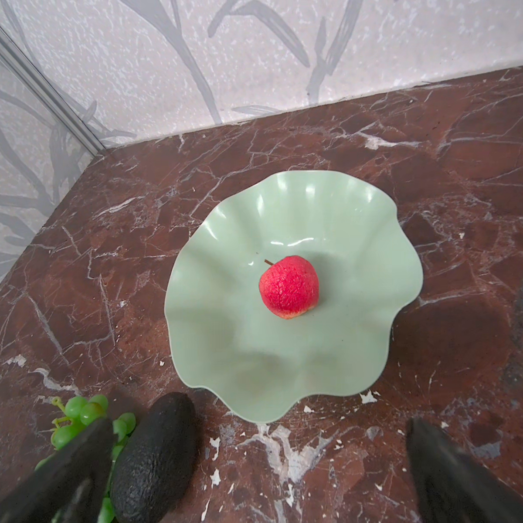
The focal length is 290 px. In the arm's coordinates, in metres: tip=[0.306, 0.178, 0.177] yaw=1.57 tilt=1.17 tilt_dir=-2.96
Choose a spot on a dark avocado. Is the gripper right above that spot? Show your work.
Dark avocado: pixel (154, 463)
Going straight down, the gripper lands at: (345, 474)
Error right in the image ~ -0.132 m
Error up in the image ~ 0.008 m
Image right, in the arm's axes = (cos(yaw), sin(yaw)) = (cos(1.57), sin(1.57)) = (0.001, 1.000)
Image up, in the arm's axes = (-sin(yaw), cos(yaw)) = (-1.000, 0.001)
Move = error right * image right + error up * image up = -0.132 * (0.001, 1.000) + 0.008 * (-1.000, 0.001) = (-0.008, -0.132) m
New position = tip + move = (0.306, 0.178) + (-0.008, -0.132) = (0.298, 0.046) m
Length of the move = sqrt((-0.008)**2 + (-0.132)**2) = 0.132 m
Lined up (within 0.02 m)? 0.132 >= 0.02, so no
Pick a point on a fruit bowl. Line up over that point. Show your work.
Fruit bowl: pixel (264, 360)
Going straight down, the gripper lands at: (345, 474)
Error right in the image ~ -0.056 m
Error up in the image ~ 0.085 m
Image right, in the arm's axes = (cos(yaw), sin(yaw)) = (cos(1.57), sin(1.57)) = (0.001, 1.000)
Image up, in the arm's axes = (-sin(yaw), cos(yaw)) = (-1.000, 0.001)
Move = error right * image right + error up * image up = -0.056 * (0.001, 1.000) + 0.085 * (-1.000, 0.001) = (-0.085, -0.056) m
New position = tip + move = (0.306, 0.178) + (-0.085, -0.056) = (0.221, 0.122) m
Length of the move = sqrt((-0.085)**2 + (-0.056)**2) = 0.102 m
Lined up already (within 0.02 m)? 0.102 >= 0.02, so no
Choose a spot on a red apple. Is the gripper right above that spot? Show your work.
Red apple: pixel (287, 286)
Going straight down, the gripper lands at: (345, 474)
Error right in the image ~ -0.015 m
Error up in the image ~ 0.125 m
Image right, in the arm's axes = (cos(yaw), sin(yaw)) = (cos(1.57), sin(1.57)) = (0.001, 1.000)
Image up, in the arm's axes = (-sin(yaw), cos(yaw)) = (-1.000, 0.001)
Move = error right * image right + error up * image up = -0.015 * (0.001, 1.000) + 0.125 * (-1.000, 0.001) = (-0.125, -0.015) m
New position = tip + move = (0.306, 0.178) + (-0.125, -0.015) = (0.181, 0.163) m
Length of the move = sqrt((-0.125)**2 + (-0.015)**2) = 0.126 m
Lined up (within 0.02 m)? 0.126 >= 0.02, so no
